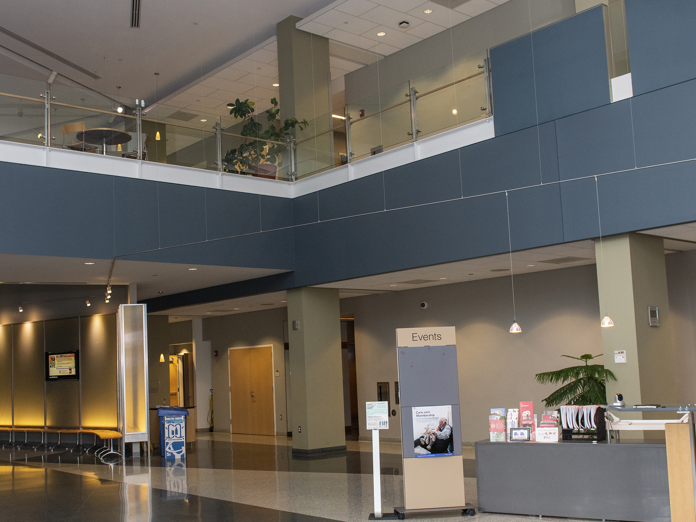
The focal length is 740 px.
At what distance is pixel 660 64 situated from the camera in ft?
29.5

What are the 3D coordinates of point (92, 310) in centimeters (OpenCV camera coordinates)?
(-574, 111, 1615)

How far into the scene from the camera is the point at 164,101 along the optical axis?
61.0ft

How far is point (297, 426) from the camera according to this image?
13.4m

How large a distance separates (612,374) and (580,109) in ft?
11.0

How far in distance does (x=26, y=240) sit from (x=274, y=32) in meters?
7.09

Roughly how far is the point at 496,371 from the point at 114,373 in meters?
8.04

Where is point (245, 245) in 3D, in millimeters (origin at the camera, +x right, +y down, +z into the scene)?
(-1829, -277, 13031)

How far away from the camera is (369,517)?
24.6 ft

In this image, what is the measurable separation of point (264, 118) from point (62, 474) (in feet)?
23.7

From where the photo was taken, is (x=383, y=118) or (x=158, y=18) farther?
(x=158, y=18)

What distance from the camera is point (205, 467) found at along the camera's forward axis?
1214 centimetres

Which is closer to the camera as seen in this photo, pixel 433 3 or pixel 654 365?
pixel 654 365

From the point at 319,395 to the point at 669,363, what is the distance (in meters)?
6.27

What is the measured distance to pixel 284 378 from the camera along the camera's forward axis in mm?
17794

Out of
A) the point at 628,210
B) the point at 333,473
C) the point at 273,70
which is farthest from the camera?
the point at 273,70

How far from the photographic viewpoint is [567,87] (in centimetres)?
985

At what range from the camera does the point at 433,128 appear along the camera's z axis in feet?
37.7

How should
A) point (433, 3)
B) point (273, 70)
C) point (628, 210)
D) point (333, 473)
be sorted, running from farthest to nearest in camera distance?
point (273, 70) → point (433, 3) → point (333, 473) → point (628, 210)

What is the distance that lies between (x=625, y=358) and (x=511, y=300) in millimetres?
4558

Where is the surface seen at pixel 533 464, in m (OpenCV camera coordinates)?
(1.85, 2.06, 7.47)

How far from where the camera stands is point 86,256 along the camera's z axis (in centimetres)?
1115
